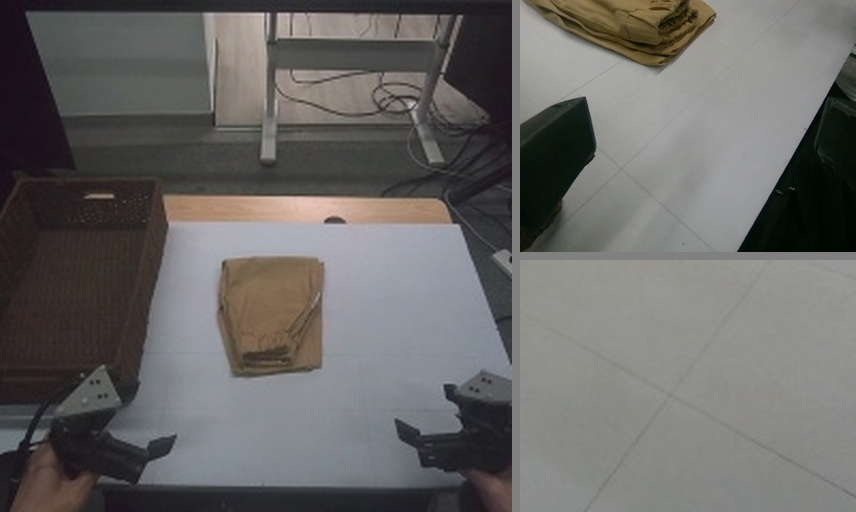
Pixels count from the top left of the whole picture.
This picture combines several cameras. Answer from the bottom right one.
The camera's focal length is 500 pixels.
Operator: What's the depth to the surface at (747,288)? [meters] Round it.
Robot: Around 0.23 m.
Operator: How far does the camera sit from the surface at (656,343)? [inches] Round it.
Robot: 9 in.
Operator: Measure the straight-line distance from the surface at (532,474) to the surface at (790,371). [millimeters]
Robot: Estimated: 111 mm.
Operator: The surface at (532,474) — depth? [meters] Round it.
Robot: 0.19 m from the camera.
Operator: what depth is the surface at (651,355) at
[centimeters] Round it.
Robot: Around 22 cm.
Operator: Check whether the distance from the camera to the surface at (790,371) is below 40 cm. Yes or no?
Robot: Yes.
